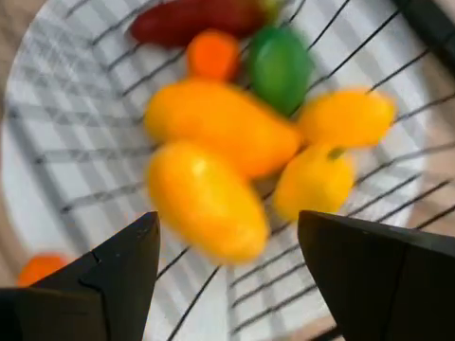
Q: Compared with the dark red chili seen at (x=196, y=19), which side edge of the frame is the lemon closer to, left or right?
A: right
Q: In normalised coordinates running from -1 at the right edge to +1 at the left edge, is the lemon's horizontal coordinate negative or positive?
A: negative
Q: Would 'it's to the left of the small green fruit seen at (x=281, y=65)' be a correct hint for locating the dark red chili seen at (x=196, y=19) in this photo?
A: yes
